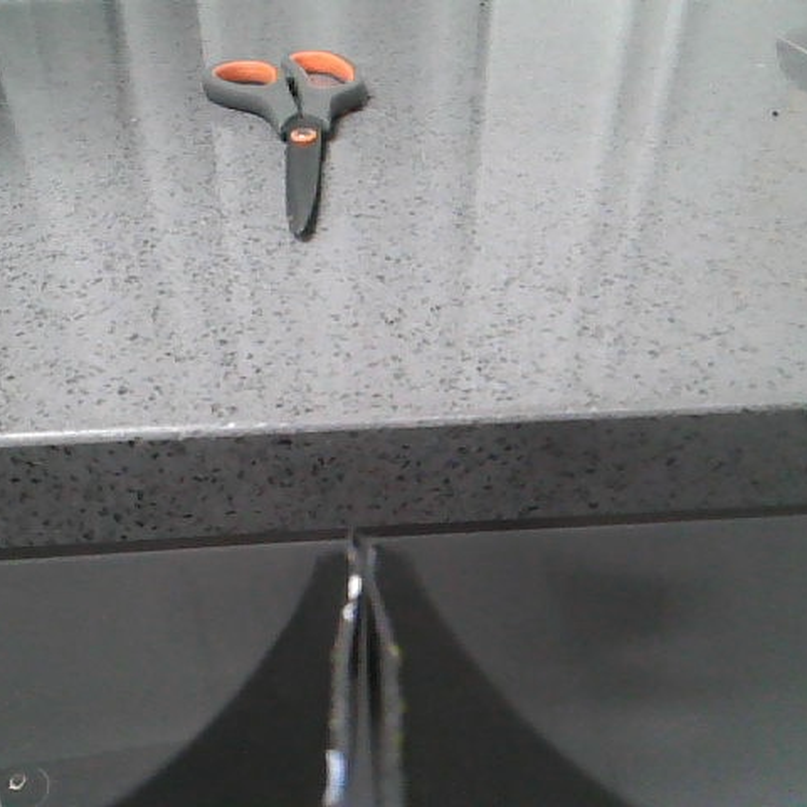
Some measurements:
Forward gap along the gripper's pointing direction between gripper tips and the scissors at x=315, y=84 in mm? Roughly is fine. About 348 mm
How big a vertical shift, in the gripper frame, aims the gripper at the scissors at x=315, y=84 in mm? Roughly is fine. 67 mm up
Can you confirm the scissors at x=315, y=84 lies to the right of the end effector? No
